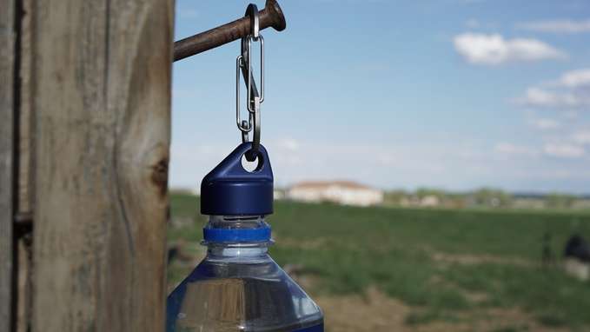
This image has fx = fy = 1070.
- the blue bottle cap depth: 48.2 cm.
- distance the bottle neck at pixel <237, 238> to the blue bottle cap at pixel <238, 186>: 2.4 cm.
- the blue plastic ring z-depth: 48.5 cm.
- the bottle neck distance to camera: 48.6 cm.
- the spot at <65, 237> camera depth: 43.0 cm.
- the spot at <131, 214> distance from the blue plastic ring at pixel <236, 235>: 6.5 cm.
- the spot at <238, 180> distance from viewpoint: 48.5 cm.
